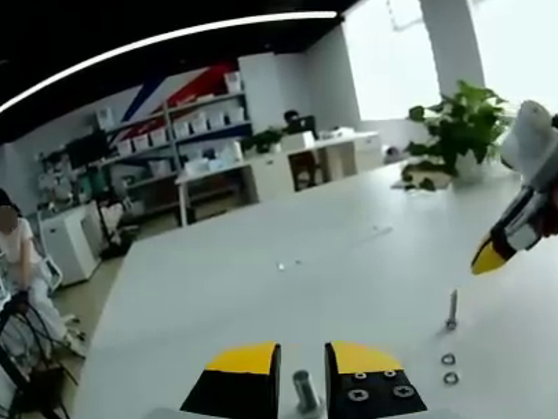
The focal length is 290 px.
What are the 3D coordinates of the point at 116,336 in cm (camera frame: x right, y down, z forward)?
(-32.3, 24.6, 46.9)

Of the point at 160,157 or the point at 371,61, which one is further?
the point at 160,157

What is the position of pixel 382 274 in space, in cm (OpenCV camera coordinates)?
(18.6, 11.9, 49.6)

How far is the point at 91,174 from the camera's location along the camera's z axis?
10.642ft

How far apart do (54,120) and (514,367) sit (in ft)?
22.604

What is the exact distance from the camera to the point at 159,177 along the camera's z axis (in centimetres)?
519.4

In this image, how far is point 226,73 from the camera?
17.613 ft

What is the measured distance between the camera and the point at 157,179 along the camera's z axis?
523.6 cm

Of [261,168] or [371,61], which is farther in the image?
[371,61]

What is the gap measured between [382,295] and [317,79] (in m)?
5.668

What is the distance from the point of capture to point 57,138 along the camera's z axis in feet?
15.143

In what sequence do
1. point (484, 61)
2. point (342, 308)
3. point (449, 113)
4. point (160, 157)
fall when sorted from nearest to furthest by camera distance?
1. point (342, 308)
2. point (449, 113)
3. point (484, 61)
4. point (160, 157)

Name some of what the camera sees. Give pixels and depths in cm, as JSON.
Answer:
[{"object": "threaded stud", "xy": [453, 309], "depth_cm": 31.1}, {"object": "potted plant", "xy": [460, 128], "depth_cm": 76.0}, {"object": "white table", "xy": [291, 251], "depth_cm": 68.8}]

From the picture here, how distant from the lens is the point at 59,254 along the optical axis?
262.1cm

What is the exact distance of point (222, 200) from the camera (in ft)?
15.332

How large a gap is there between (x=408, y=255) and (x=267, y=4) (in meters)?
4.362

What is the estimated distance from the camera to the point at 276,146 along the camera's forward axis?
3.460 meters

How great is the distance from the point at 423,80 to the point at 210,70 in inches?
163.00
